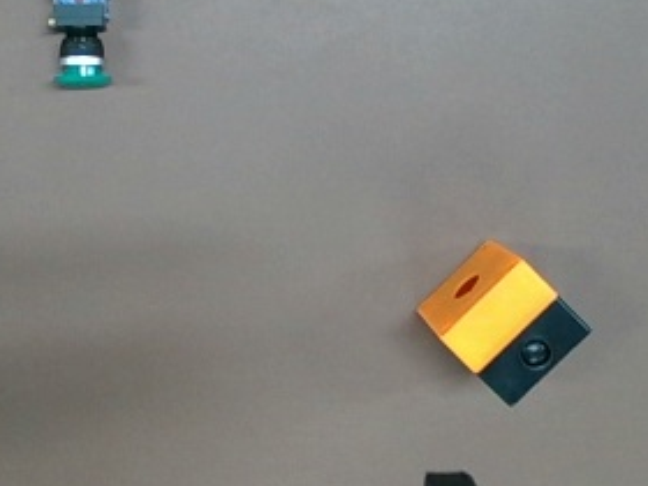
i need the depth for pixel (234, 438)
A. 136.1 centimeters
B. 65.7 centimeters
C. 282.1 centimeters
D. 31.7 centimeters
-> B
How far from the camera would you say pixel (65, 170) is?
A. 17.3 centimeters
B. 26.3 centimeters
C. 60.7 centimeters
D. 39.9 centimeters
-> C
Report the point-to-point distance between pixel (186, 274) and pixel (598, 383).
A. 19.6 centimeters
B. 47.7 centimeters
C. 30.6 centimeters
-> C
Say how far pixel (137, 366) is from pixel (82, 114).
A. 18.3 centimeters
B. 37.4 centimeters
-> A
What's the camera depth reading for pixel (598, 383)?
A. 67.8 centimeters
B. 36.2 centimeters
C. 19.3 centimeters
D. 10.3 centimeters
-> A
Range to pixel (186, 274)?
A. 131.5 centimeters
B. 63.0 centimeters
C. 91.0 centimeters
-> B
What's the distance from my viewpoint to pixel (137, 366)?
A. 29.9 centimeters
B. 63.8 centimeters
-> B
